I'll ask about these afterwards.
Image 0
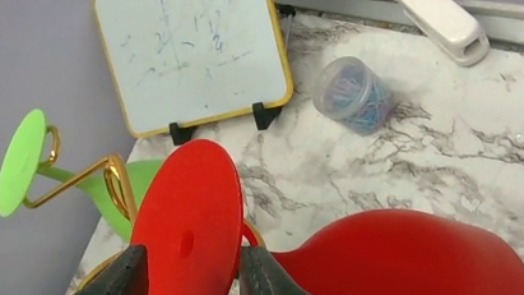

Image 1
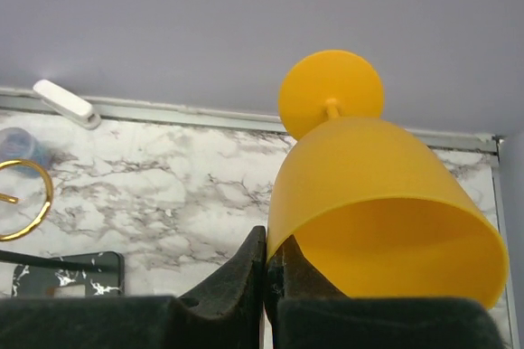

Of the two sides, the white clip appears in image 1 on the left.
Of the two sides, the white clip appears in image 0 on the right.
